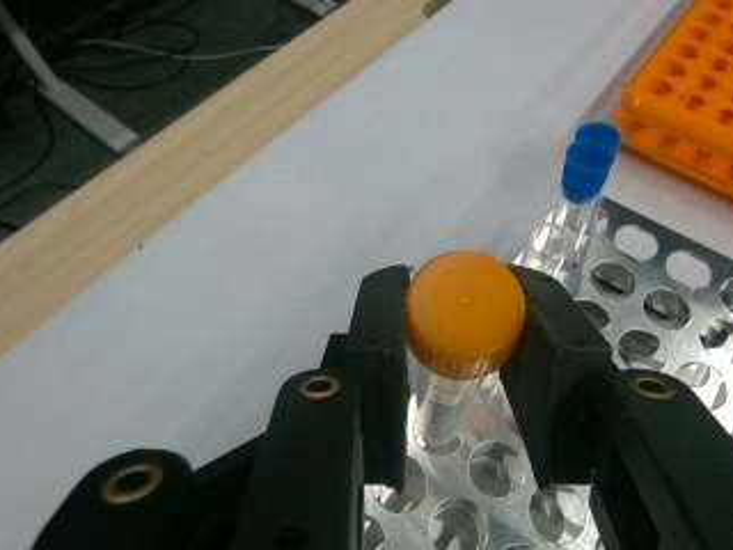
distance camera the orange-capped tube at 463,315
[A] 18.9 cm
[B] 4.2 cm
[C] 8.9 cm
[C]
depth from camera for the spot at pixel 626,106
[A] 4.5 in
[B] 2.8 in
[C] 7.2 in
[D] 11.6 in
[D]
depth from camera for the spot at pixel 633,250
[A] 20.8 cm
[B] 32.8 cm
[A]
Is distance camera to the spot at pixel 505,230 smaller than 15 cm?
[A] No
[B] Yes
[A]
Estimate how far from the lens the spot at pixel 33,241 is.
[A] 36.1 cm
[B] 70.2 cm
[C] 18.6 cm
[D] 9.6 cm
[A]
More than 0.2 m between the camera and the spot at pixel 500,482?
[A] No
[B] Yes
[A]
